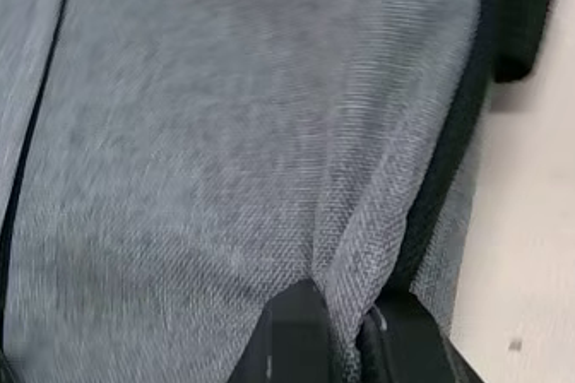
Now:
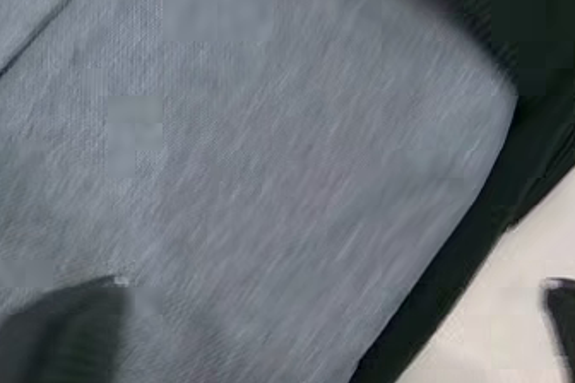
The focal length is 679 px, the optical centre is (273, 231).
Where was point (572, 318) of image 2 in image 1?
on the gripper
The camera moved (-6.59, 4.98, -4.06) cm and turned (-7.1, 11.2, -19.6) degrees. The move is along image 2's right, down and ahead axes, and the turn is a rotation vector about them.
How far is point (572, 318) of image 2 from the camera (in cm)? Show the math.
Match in image 1: it moves with the camera, so can't triangulate
Estimated depth ≈ 9.4 cm
